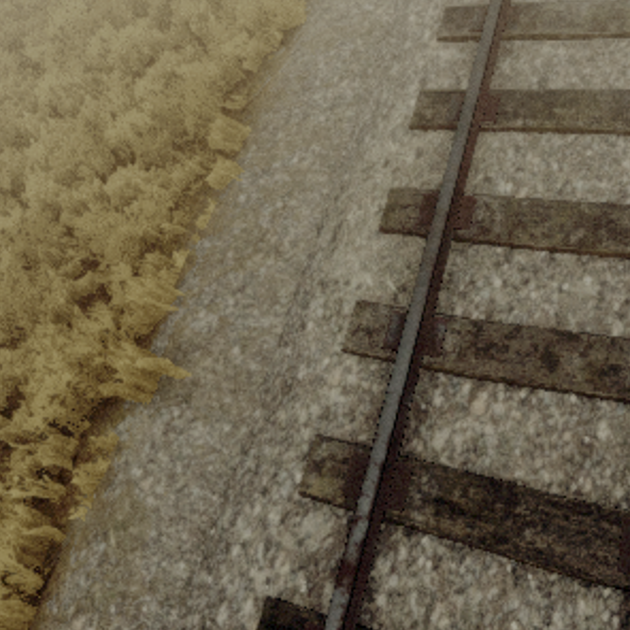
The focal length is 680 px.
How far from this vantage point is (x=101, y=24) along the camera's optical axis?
7.89 meters

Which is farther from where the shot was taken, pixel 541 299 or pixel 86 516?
pixel 86 516

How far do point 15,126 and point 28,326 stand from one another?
3.13 m

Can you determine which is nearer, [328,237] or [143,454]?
[143,454]

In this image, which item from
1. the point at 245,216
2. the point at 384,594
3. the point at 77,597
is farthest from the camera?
the point at 245,216

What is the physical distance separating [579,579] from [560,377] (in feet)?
3.81

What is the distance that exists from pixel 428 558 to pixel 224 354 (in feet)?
6.96

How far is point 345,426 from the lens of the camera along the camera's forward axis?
181 inches

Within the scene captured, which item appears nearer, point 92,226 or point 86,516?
point 86,516

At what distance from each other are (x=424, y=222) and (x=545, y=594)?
102 inches

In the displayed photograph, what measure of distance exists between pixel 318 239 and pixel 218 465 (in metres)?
1.96

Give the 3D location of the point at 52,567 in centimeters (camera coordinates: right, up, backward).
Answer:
(-204, -193, -516)

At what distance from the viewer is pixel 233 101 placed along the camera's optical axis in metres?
7.38

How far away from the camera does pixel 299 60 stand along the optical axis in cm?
676

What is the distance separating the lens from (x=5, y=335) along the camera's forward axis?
6362mm

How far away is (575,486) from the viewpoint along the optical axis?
4111 millimetres

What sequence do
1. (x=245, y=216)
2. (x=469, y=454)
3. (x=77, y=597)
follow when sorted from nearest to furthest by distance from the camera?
(x=469, y=454), (x=77, y=597), (x=245, y=216)

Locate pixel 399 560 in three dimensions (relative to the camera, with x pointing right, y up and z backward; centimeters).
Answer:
(48, -144, -413)

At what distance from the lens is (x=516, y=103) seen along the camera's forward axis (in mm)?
5502

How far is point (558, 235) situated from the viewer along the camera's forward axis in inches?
191

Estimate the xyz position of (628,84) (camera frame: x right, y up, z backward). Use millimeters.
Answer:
(2389, 1786, -5394)

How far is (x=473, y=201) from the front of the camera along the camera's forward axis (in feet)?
16.9

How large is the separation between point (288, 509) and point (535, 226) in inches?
102
